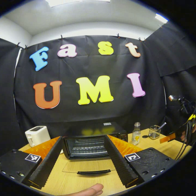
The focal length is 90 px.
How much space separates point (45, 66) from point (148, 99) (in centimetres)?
115.6

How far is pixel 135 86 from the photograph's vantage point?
0.804 meters

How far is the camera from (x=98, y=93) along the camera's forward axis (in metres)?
0.781

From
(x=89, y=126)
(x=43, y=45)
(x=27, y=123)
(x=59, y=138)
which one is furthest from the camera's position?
(x=43, y=45)

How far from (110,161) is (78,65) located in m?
0.920

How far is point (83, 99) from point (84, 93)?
0.193 ft

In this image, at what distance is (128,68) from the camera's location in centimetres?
84.7

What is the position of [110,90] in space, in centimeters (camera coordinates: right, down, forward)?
(11.3, -7.5, 79.9)

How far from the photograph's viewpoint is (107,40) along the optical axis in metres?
0.855

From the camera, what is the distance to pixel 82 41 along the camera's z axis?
829 mm

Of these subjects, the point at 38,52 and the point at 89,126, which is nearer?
the point at 89,126

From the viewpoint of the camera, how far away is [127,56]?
849 mm

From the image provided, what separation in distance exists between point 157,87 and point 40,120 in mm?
1269

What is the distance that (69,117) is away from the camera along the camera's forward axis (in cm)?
71.1

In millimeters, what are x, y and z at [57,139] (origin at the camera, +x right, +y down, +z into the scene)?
(-64, 78, 117)

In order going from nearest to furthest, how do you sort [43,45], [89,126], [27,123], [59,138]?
[59,138], [89,126], [27,123], [43,45]

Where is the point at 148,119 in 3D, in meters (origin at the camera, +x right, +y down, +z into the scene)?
(0.540, 0.242, 0.790)

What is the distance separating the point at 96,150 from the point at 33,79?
0.918 meters

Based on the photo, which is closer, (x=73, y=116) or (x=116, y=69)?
(x=73, y=116)

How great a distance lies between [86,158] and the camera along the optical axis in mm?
352

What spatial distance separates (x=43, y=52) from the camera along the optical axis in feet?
2.437

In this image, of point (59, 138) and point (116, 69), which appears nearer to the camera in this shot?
point (59, 138)

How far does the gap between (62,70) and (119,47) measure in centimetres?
73.5
